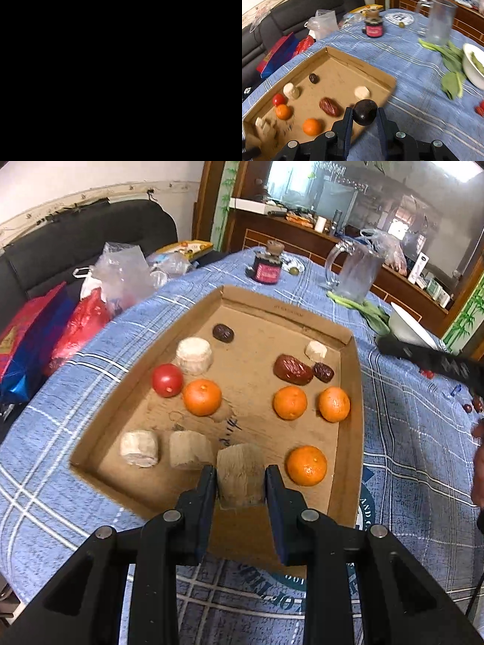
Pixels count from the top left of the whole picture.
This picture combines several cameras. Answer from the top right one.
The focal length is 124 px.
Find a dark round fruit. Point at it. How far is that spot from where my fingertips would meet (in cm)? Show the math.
Where the fingertips would meet: pixel (364, 112), depth ≈ 12.9 cm
Dark round fruit: pixel (365, 115), depth ≈ 11.4 cm
Ahead = object depth - fingertip depth = 11.4 - 12.9 = -1.5 cm
Right of the fingertips ≈ 0.1 cm
Down from the fingertips ≈ -0.2 cm
Distance = √(ahead² + right² + down²) = √((-1.5)² + 0.1² + (-0.2)²) = 1.5 cm
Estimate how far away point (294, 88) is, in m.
0.238
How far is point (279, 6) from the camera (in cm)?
77.3
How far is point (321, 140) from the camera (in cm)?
6.9
